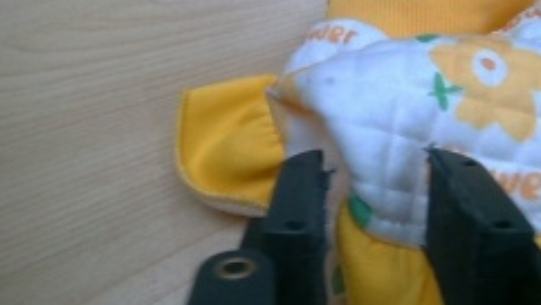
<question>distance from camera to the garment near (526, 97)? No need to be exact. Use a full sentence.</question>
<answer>From the lens, the garment near (526, 97) is about 4 in away.</answer>
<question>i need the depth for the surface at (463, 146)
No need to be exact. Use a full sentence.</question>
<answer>The z-distance from the camera to the surface at (463, 146) is 4 in.</answer>
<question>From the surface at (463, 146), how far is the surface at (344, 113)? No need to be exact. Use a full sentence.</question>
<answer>The surface at (344, 113) lies at a distance from the surface at (463, 146) of about 1 in.</answer>
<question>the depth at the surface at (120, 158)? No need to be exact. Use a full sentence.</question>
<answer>The range from the camera to the surface at (120, 158) is 7 in.</answer>
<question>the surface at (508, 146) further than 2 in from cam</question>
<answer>Yes.</answer>
